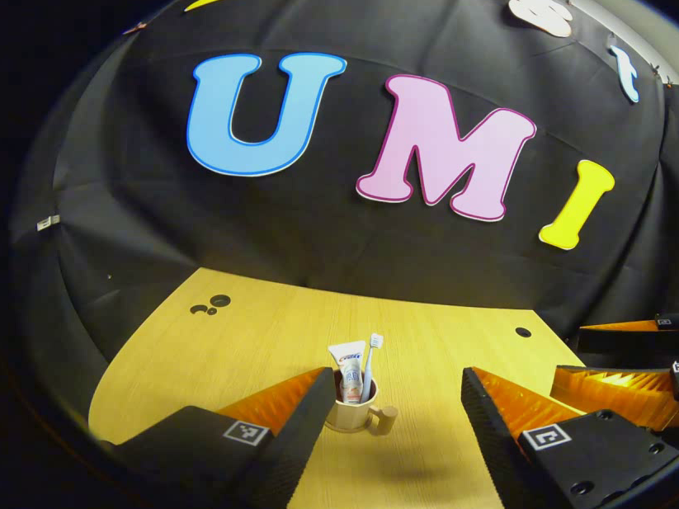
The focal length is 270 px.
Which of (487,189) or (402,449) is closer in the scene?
(402,449)

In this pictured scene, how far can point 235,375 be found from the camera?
417 millimetres

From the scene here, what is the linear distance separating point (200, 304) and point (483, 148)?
0.768m

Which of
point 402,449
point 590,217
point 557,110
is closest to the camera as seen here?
point 402,449

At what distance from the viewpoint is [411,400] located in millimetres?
403

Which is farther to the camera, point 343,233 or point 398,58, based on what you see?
point 343,233

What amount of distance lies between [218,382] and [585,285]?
111.1 centimetres

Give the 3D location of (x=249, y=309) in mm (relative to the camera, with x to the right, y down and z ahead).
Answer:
(-225, 148, 607)

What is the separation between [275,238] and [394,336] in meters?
0.387

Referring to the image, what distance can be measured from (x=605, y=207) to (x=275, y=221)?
3.034 feet

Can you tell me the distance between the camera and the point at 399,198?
1.762 ft

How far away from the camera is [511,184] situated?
1.609ft

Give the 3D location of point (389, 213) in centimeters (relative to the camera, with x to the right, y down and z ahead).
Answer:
(10.6, -10.3, 56.2)

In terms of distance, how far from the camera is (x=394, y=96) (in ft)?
1.391

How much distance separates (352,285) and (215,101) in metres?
0.616

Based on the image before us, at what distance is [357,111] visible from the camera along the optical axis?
44.8 centimetres

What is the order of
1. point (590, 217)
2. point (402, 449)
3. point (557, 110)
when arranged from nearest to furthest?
point (402, 449) → point (557, 110) → point (590, 217)

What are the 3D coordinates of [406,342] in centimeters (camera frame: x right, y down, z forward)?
(14.7, 23.4, 56.6)

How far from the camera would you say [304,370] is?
0.462 metres

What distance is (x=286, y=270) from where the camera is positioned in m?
0.681

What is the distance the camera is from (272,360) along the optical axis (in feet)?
1.554

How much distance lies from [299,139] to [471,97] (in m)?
0.367

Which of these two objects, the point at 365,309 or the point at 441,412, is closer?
the point at 441,412
